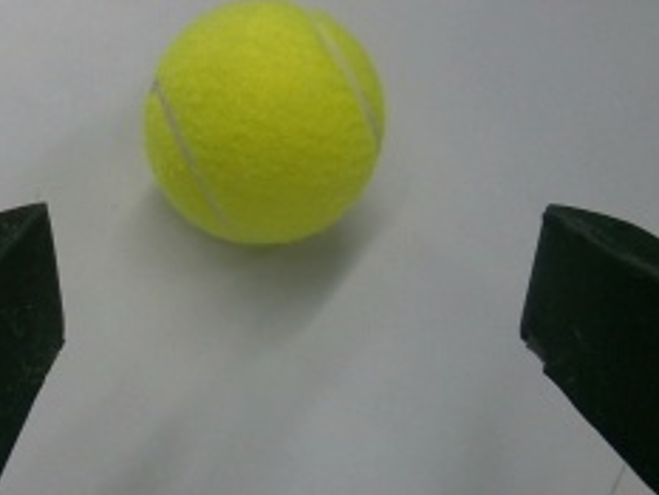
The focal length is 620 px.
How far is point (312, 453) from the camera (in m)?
0.160
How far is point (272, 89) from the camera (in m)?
0.144
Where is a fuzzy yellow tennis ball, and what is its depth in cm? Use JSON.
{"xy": [264, 103], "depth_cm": 14.4}
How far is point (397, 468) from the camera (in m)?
0.162
